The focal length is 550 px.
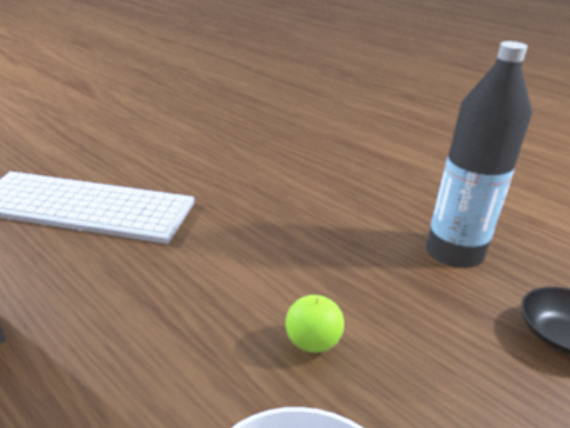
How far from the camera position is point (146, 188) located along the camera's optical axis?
3.265 ft

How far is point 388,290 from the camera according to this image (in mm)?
783

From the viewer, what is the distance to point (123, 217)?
87.8 centimetres

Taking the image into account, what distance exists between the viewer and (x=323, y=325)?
0.636 m

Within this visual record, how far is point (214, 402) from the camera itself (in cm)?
59.7

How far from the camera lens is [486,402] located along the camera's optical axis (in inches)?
24.52

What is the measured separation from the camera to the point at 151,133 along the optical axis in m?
1.201

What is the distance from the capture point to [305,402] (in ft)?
1.987

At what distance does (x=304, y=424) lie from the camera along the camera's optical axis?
0.491 meters

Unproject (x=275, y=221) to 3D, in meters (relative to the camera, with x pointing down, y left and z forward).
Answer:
(0.014, 0.017, 0.921)
